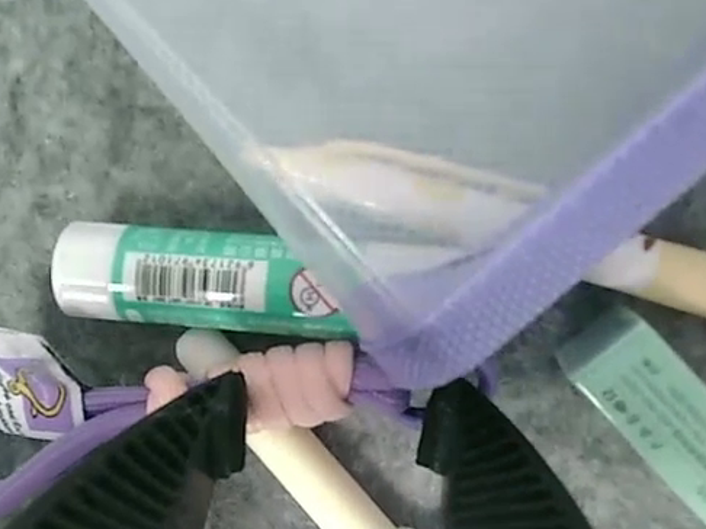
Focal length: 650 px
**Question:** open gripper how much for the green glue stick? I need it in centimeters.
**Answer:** Approx. 1.9cm

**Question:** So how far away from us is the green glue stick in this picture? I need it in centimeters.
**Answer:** Approx. 12.6cm

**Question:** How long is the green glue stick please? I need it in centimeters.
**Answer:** Approx. 5.4cm

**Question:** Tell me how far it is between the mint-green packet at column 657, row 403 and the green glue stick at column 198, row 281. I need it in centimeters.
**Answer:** Approx. 8.5cm

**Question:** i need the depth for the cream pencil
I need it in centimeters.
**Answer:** Approx. 13.7cm

